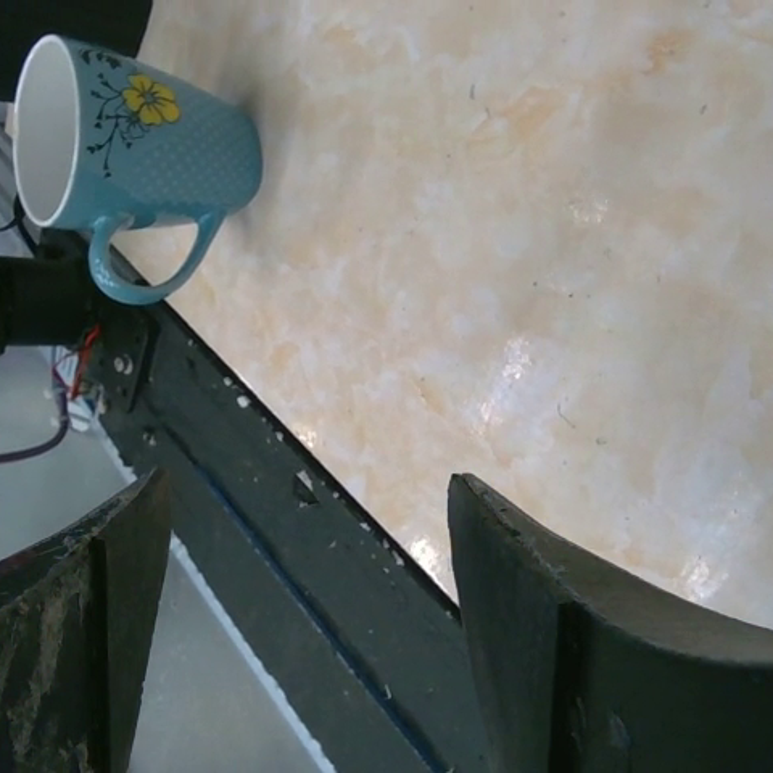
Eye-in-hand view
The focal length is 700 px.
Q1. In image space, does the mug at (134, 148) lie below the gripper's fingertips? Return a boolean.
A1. False

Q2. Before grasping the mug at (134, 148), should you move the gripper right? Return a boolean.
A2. False

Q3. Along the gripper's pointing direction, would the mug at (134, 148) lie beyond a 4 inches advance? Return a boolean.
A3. True

